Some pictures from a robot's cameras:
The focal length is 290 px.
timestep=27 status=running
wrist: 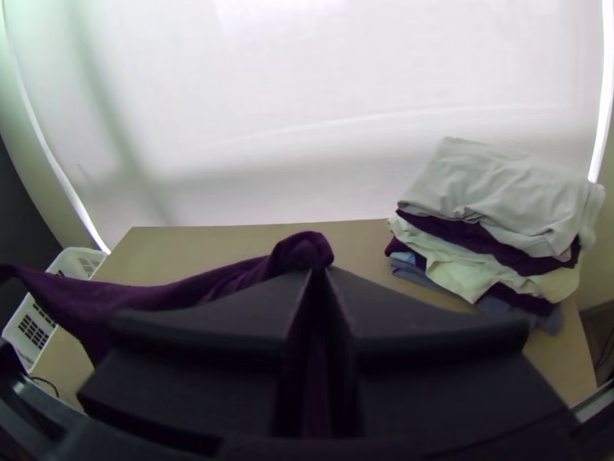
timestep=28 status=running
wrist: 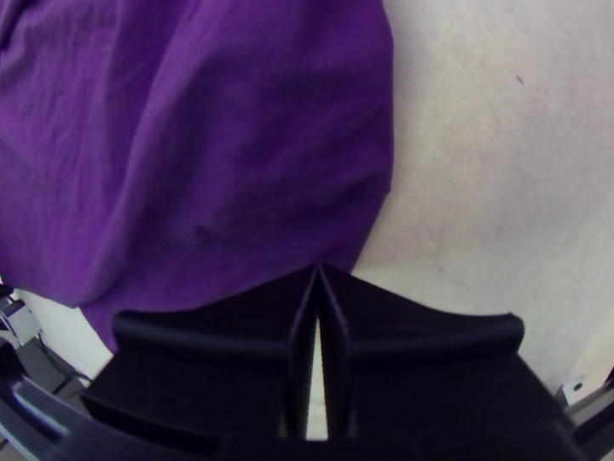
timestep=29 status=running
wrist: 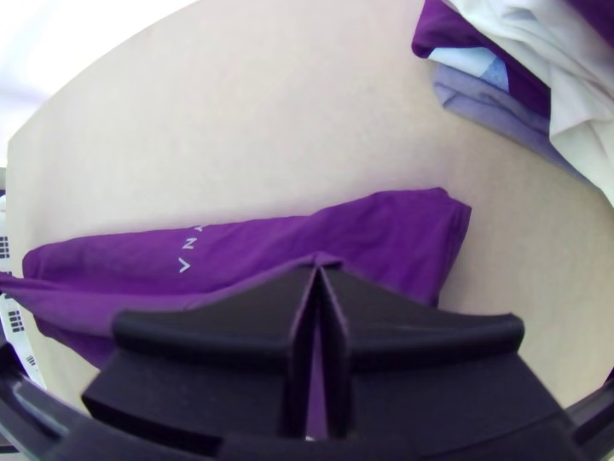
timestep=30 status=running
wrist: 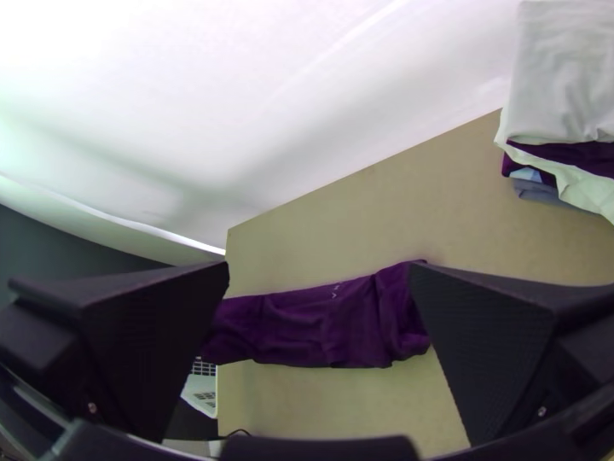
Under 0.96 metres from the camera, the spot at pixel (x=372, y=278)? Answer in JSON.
{"estimate": true}
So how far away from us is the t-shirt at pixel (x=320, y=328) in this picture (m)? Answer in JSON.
{"estimate_m": 0.558}
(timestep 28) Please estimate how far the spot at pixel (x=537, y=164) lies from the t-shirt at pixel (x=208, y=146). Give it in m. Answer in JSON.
{"estimate_m": 0.123}
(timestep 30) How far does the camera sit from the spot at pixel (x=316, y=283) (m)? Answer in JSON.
{"estimate_m": 0.628}
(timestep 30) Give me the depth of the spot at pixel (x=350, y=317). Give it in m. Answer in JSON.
{"estimate_m": 0.506}
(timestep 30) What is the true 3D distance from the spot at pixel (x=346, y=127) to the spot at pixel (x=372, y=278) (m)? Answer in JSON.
{"estimate_m": 0.303}
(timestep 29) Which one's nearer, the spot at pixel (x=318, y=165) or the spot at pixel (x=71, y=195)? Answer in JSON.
{"estimate": "spot at pixel (x=318, y=165)"}
